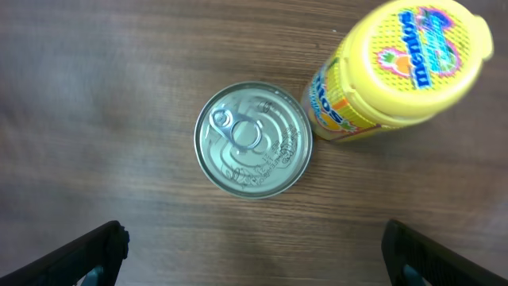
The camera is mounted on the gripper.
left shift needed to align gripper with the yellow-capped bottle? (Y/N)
N

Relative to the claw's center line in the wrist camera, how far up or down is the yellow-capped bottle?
52 mm up

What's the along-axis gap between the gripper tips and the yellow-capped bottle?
43 mm

